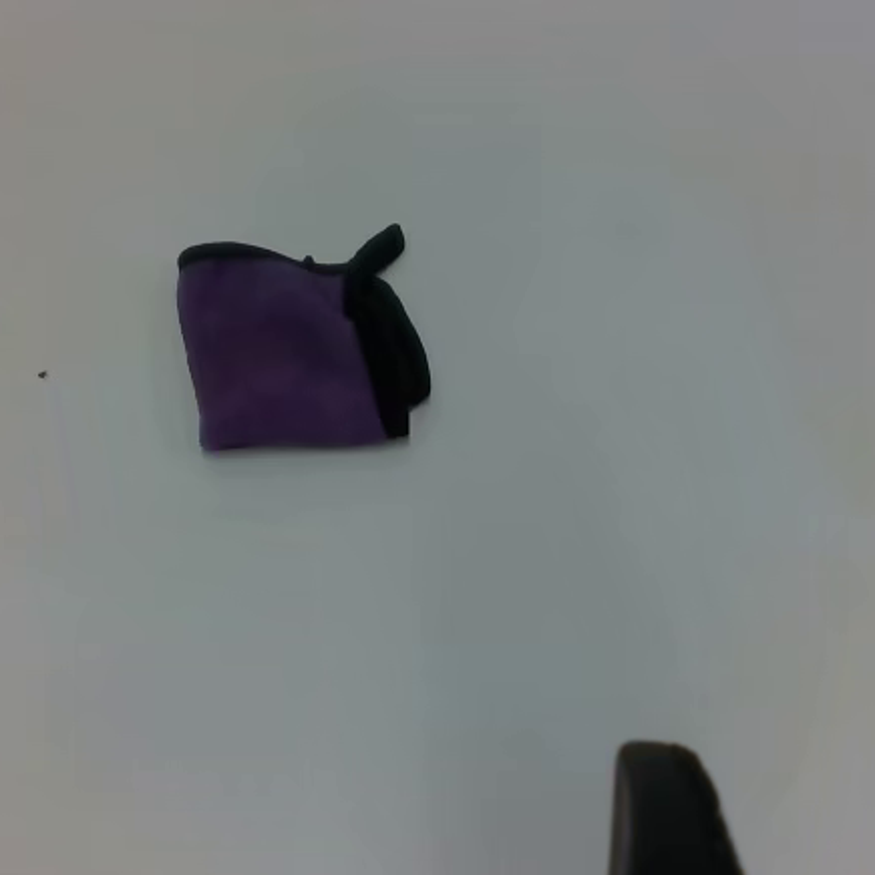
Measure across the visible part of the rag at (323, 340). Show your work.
True size ≈ 10.8 cm
Endpoints: (186, 355), (414, 331)
Size in pixels = √((414 - 186)² + (355 - 331)²) = 229 px
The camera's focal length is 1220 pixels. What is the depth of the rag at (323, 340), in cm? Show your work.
Distance = focal length · true size / size in pixels = 1220 · 10.8 / 229 = 57.5 cm
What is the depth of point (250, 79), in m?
0.687
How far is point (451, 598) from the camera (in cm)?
52.0
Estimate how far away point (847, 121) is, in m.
0.667
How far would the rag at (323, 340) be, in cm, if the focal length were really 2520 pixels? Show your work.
Distance = focal length · true size / size in pixels = 2520 · 10.8 / 229 = 118.8 cm
